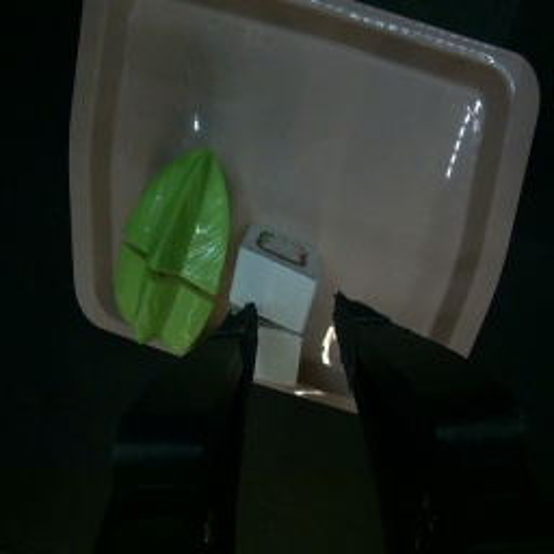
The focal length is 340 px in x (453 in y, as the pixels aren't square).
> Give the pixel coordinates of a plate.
column 412, row 163
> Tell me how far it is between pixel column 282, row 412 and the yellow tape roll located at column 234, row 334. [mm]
not in this picture
